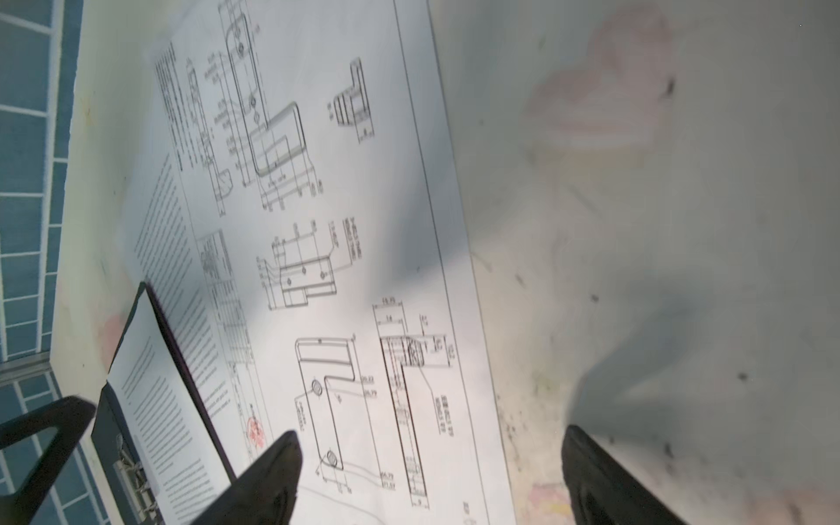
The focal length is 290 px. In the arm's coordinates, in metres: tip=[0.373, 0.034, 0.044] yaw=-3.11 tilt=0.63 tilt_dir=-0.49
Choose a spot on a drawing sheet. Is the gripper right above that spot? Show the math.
Drawing sheet: at (293, 236)
Going straight down, the gripper lands at: (463, 396)
Offset right in the picture: about -0.097 m
Offset up in the picture: about 0.058 m
Picture right, in the arm's axes = (cos(yaw), sin(yaw)) = (cos(-3.11), sin(-3.11)) = (-1.000, -0.032)
Picture up, in the arm's axes = (-sin(yaw), cos(yaw)) = (0.032, -1.000)
Move = offset right * picture right + offset up * picture up = -0.097 * (-1.000, -0.032) + 0.058 * (0.032, -1.000) = (0.099, -0.055) m
Goal = tip + move = (0.373, 0.034) + (0.099, -0.055) = (0.472, -0.021) m
Distance to move = sqrt(0.099^2 + (-0.055)^2) = 0.113 m
Lined up (within 0.02 m)? 0.113 >= 0.02, so no
